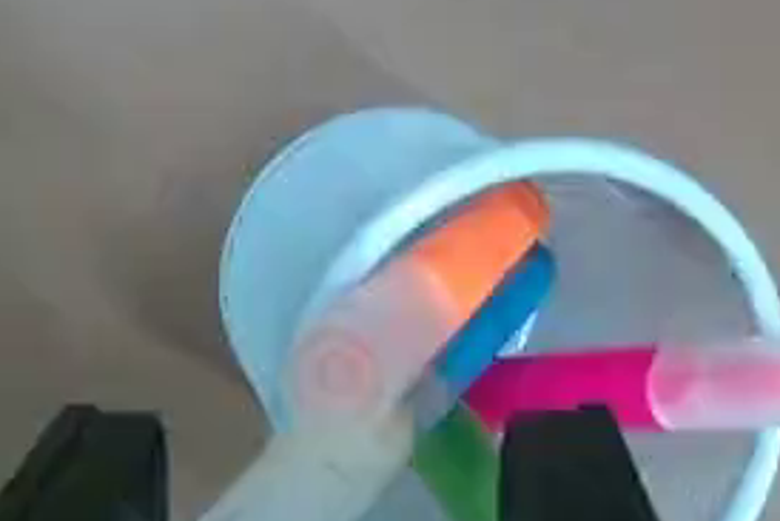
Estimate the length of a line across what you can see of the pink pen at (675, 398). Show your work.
Actual span ≈ 1.4 cm
Opposite edges: (674, 347), (677, 429)
Span in the image = √((677 − 674)² + (429 − 347)²) = 82 px
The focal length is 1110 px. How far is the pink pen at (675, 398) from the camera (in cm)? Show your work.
Distance = focal length × actual span ÷ span in the image = 1110 × 1.4 ÷ 82 = 19.0 cm
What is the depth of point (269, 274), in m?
0.24
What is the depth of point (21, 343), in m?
0.24
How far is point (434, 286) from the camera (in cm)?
17.5
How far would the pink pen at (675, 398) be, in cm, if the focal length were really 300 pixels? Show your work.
Distance = focal length × actual span ÷ span in the image = 300 × 1.4 ÷ 82 = 5.1 cm
